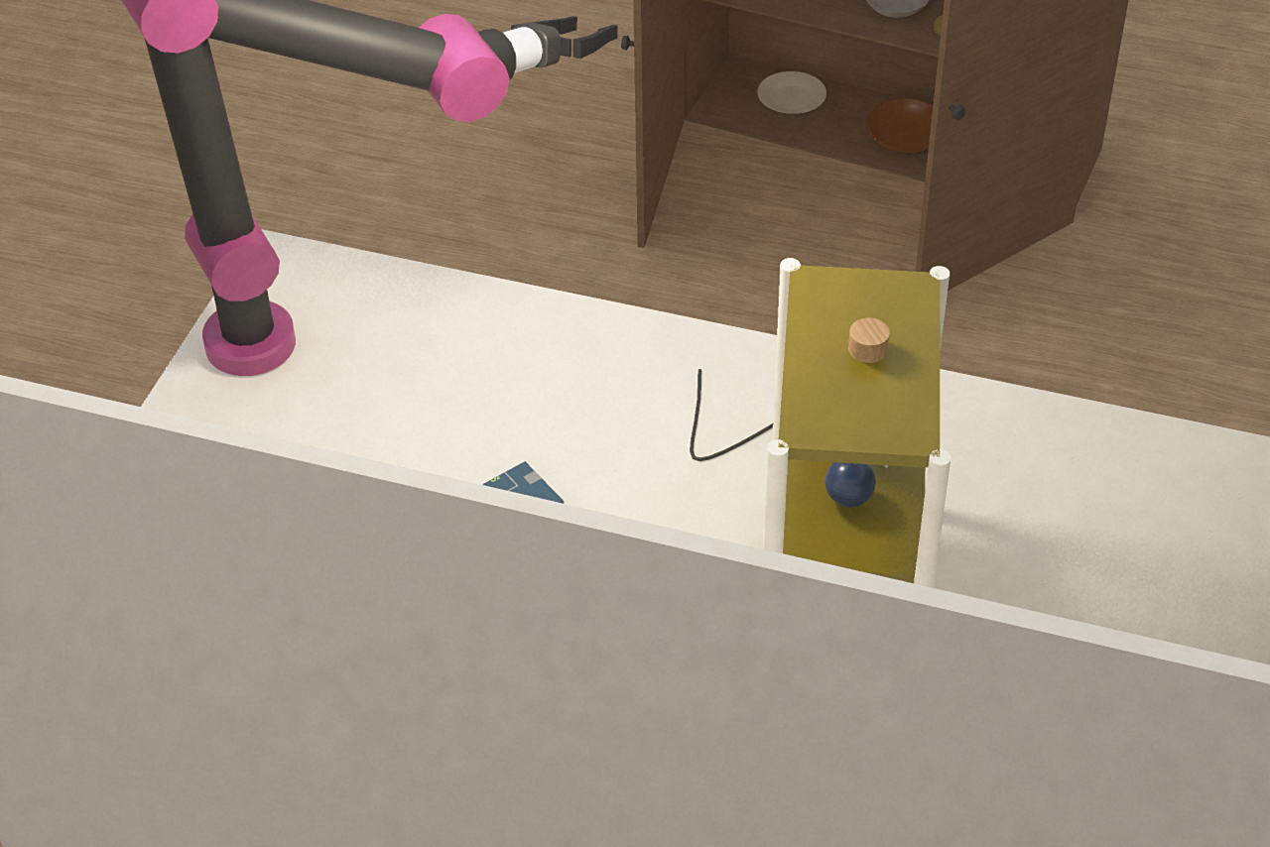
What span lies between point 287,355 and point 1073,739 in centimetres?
133.8

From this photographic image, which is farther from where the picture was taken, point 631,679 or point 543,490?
point 543,490

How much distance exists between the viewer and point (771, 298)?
4.20 meters

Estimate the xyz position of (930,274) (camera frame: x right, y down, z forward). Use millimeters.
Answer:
(329, -166, 2412)

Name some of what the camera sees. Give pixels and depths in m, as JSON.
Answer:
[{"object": "cylinder", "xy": [868, 340], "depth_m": 2.302}]

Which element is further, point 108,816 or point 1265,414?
point 1265,414

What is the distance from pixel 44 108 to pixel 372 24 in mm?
2292

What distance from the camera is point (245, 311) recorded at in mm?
2828

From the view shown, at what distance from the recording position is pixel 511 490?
2.69m

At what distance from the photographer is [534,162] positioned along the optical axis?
4.50m

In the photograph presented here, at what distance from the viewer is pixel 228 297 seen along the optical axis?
2.78 meters

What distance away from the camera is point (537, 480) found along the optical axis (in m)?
2.70

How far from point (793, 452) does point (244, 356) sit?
928 millimetres

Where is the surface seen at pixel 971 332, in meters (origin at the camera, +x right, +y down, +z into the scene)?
(0.642, -0.173, 4.128)

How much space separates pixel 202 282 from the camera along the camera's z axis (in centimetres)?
425.7

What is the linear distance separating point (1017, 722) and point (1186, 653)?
0.18m

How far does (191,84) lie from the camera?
2.56 meters

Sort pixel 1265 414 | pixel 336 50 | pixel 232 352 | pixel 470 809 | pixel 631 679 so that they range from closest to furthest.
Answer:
pixel 631 679 → pixel 470 809 → pixel 336 50 → pixel 232 352 → pixel 1265 414
